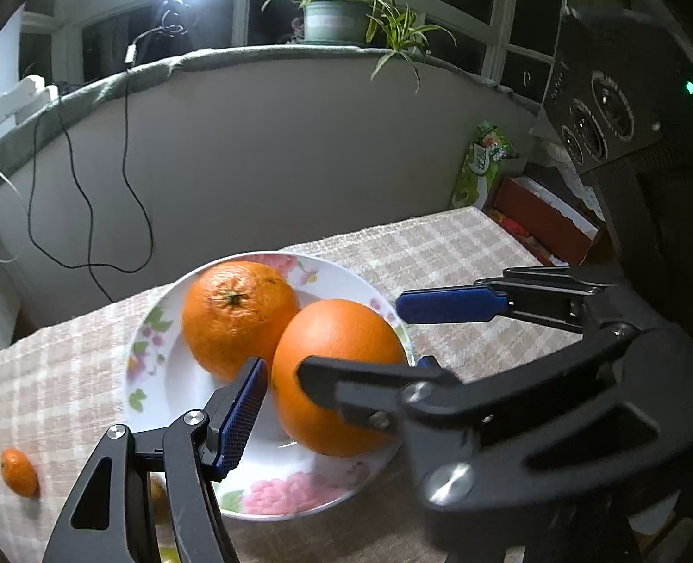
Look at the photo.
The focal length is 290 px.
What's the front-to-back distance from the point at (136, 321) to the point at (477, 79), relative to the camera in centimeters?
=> By about 35.6 cm.
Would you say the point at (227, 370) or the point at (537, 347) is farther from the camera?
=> The point at (537, 347) is the farther one.
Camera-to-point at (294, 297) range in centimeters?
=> Roughly 16.6 cm.
